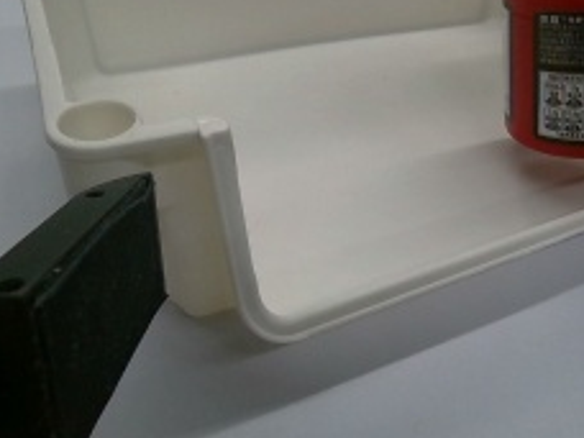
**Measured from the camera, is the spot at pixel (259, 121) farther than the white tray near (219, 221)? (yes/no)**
Yes

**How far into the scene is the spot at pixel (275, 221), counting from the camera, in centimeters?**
21.5cm

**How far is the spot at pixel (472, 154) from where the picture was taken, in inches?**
9.9in

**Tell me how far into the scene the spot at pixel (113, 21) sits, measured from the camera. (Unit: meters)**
0.274m

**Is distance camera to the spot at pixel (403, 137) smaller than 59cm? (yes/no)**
Yes

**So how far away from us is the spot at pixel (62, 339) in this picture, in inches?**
2.7in

